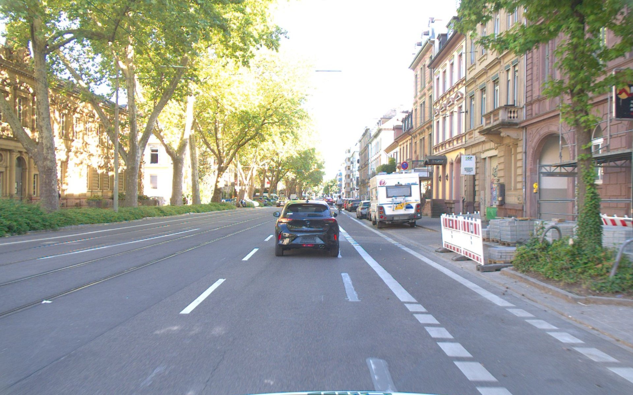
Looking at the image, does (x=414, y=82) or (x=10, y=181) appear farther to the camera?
(x=414, y=82)

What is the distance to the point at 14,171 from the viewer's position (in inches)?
1521

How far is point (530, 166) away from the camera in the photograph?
78.1ft

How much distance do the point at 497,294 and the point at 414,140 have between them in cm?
4731

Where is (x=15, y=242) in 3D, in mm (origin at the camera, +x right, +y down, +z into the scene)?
(-10317, 1556, 17932)

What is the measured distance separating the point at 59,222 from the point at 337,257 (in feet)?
52.7

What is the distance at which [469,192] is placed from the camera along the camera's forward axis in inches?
1352

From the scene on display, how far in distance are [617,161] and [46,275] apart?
588 inches

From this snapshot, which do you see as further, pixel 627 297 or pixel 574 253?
pixel 574 253

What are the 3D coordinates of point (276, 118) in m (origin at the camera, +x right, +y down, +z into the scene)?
(-4.81, -7.74, 57.19)

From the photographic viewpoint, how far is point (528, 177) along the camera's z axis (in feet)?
78.7

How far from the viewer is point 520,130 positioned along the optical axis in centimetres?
2461

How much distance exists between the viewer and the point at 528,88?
23858 millimetres

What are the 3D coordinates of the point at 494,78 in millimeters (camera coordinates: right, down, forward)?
(9363, -5990, 28837)

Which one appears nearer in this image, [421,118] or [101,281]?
[101,281]

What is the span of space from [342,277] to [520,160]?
17163 mm

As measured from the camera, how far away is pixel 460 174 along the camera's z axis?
3780 cm

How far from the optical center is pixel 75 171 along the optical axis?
50.4 metres

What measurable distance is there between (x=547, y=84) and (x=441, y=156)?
31.2 metres

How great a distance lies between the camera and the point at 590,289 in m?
8.56

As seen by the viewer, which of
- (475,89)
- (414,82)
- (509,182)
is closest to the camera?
(509,182)

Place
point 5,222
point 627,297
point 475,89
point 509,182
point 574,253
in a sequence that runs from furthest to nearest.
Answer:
point 475,89 → point 509,182 → point 5,222 → point 574,253 → point 627,297

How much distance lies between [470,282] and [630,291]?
9.44 feet
